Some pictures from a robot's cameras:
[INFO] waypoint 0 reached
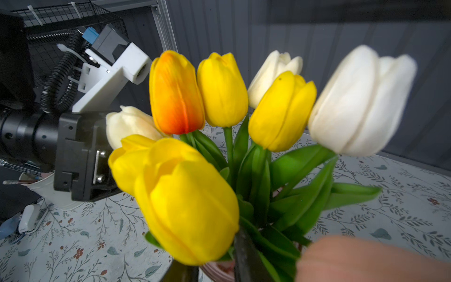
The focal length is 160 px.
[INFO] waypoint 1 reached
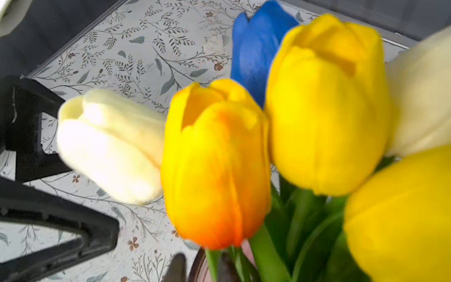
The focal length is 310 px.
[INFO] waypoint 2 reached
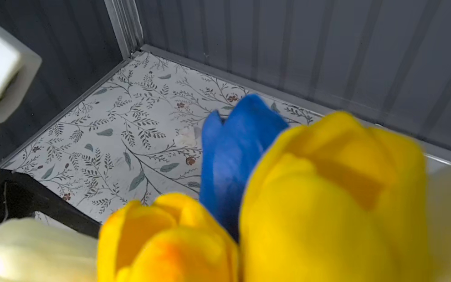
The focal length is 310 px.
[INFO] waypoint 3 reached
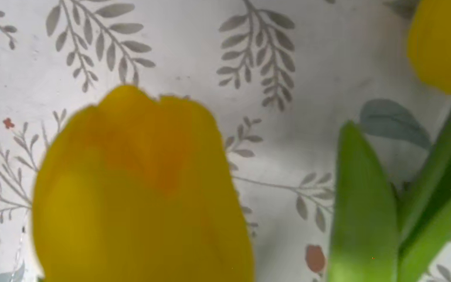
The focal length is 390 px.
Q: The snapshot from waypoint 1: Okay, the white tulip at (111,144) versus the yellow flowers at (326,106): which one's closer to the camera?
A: The yellow flowers is the nearer one.
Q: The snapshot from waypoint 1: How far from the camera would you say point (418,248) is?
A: Maybe 7.2 cm.
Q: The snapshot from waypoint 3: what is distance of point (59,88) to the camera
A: Depth: 12.0 cm.
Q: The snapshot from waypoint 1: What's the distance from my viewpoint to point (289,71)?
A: The depth is 7.5 cm.
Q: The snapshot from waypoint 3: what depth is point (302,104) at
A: The depth is 12.1 cm.
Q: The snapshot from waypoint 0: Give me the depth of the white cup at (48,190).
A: Its depth is about 36.5 cm.
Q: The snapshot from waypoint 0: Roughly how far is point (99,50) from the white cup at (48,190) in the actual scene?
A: Looks like 40.3 cm.
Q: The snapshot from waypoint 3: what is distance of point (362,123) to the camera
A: The depth is 12.3 cm.
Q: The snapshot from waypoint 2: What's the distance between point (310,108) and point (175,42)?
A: 30.9 cm
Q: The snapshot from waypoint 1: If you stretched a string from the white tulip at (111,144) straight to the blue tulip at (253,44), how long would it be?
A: About 5.6 cm apart.
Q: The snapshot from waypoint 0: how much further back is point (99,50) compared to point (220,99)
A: Depth difference is 4.4 cm.
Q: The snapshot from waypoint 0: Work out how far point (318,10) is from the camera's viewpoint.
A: Somewhere near 36.1 cm.
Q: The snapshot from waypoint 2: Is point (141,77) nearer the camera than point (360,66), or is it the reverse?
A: Point (360,66).
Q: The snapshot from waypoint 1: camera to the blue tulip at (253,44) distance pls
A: Depth: 10.2 cm.
